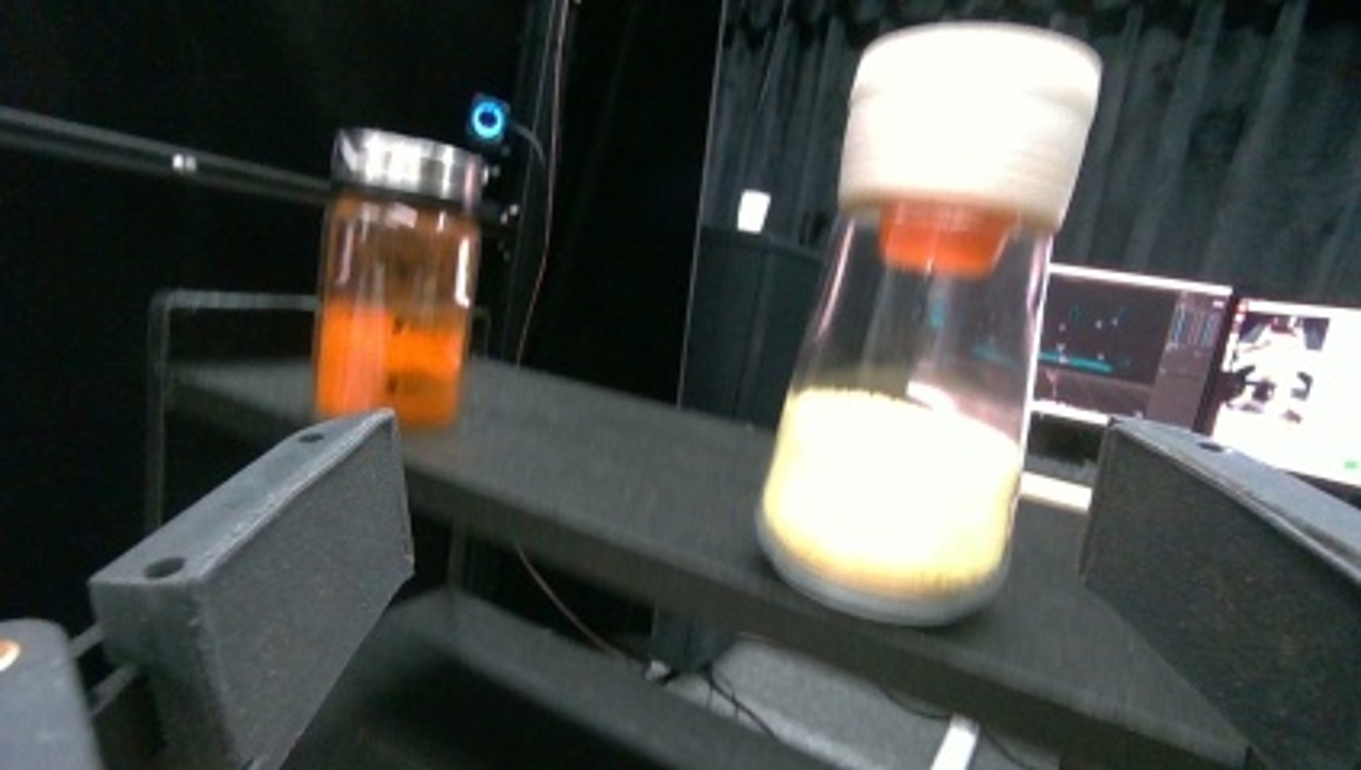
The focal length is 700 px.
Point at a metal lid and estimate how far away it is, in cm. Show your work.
Position in the image: (406, 165)
Opposite edges: (403, 190), (414, 140)
Span in pixels = sqrt((414 - 403)^2 + (190 - 140)^2) = 51 px
Actual span ≈ 1.7 cm
Depth = focal length * actual span / span in pixels = 700 * 1.7 / 51 = 23.3 cm
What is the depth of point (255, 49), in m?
1.021
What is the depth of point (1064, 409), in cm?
183.7
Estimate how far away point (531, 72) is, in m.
1.375
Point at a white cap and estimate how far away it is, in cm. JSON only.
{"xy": [970, 123], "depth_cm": 15.3}
